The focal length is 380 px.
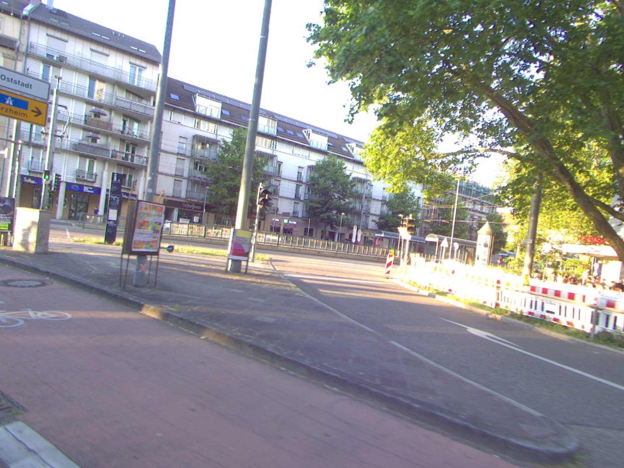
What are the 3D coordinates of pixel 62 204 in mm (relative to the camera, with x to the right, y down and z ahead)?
(-26340, -2944, 42359)

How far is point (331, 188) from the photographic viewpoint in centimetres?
6527

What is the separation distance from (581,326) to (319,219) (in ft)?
159

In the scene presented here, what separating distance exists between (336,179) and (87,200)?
34636mm

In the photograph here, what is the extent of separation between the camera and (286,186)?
60.7m

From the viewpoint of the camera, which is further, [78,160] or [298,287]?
[78,160]

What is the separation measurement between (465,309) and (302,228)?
2006 inches

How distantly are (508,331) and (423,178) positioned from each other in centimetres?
1509

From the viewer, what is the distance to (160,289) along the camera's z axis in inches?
287

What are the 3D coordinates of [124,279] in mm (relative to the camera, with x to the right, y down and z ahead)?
(-3661, 858, 7760)

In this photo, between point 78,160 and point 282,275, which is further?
point 78,160

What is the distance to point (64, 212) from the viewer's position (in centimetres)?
4573

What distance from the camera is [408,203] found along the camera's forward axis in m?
67.4

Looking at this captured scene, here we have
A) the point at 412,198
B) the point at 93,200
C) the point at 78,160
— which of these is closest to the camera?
the point at 78,160

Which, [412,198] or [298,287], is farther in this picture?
[412,198]

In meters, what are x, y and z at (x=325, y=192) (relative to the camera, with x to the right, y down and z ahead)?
(2.15, -5.98, 57.22)

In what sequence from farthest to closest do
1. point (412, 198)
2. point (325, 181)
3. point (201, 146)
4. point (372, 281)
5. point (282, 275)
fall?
point (412, 198)
point (325, 181)
point (201, 146)
point (372, 281)
point (282, 275)

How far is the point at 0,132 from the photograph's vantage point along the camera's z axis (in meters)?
39.1

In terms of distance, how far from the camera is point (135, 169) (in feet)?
158

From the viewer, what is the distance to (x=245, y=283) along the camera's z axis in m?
10.1

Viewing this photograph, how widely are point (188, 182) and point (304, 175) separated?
1810 cm

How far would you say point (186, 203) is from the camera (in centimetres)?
5253

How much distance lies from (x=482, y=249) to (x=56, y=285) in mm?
37082
